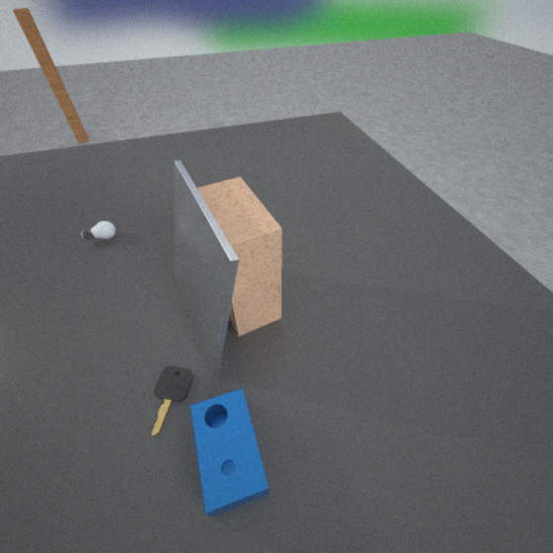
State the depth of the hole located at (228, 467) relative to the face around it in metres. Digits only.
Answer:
0.005
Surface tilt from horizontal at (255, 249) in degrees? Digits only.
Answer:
90
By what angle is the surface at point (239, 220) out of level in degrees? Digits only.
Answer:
0
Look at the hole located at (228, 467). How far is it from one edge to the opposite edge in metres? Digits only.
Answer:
0.009
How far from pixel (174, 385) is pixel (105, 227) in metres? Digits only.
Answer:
0.221
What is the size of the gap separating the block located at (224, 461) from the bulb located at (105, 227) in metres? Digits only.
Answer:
0.249
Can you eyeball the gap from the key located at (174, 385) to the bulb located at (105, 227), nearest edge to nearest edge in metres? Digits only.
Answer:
0.198
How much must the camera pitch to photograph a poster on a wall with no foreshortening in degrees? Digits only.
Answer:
48
